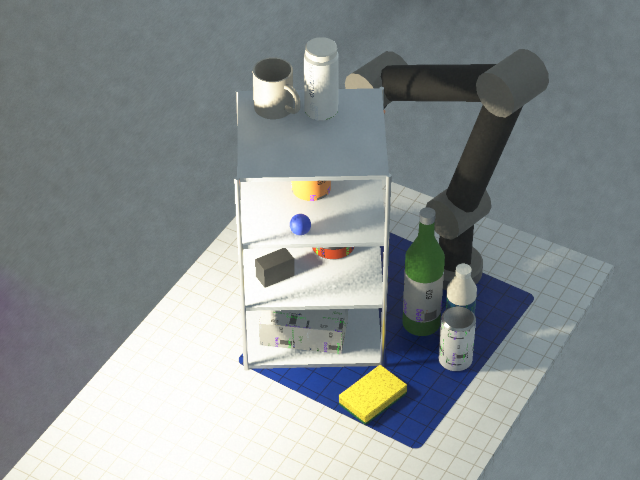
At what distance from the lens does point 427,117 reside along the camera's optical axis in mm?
5263

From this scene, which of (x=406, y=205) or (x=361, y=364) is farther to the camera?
(x=406, y=205)

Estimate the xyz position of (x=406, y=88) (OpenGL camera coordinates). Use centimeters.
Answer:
(16.3, 28.6, -324.1)

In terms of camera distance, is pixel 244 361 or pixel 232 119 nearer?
pixel 244 361

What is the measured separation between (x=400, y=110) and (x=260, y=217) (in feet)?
7.121

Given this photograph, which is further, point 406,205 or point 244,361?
point 406,205

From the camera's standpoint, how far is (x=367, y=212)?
3186mm

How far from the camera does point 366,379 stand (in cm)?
330.4

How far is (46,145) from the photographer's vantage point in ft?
16.972

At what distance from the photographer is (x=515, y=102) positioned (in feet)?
10.037

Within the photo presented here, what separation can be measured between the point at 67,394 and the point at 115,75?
132.1cm

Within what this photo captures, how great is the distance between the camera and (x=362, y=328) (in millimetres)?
3423

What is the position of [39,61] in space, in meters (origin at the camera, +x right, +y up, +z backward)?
(-0.892, 0.568, -5.465)

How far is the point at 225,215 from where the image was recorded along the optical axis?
194.91 inches

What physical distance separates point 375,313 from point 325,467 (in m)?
0.396

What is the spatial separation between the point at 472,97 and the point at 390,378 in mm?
569

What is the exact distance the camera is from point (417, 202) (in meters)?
3.702
